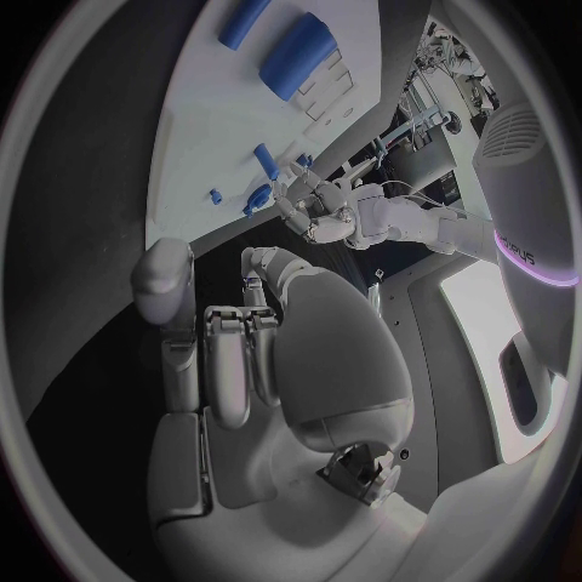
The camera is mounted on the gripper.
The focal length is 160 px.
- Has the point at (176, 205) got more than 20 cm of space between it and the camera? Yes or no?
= no
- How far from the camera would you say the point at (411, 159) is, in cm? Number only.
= 103.6
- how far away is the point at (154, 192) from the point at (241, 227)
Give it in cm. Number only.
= 37.0
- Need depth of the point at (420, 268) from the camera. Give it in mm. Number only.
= 2268
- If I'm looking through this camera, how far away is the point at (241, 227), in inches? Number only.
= 18.5
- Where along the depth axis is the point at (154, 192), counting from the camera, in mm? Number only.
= 109
